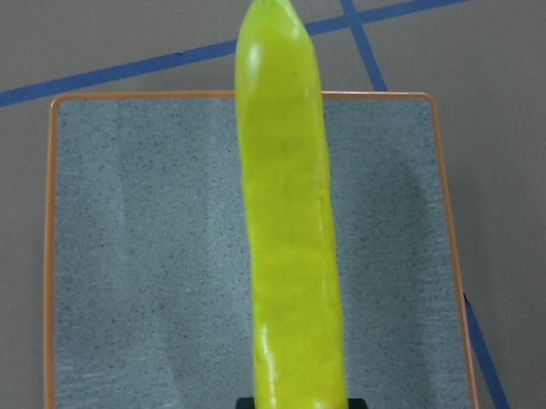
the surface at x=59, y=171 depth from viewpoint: 0.195 meters
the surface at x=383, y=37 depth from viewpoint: 0.308 meters
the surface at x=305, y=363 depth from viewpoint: 0.144 meters
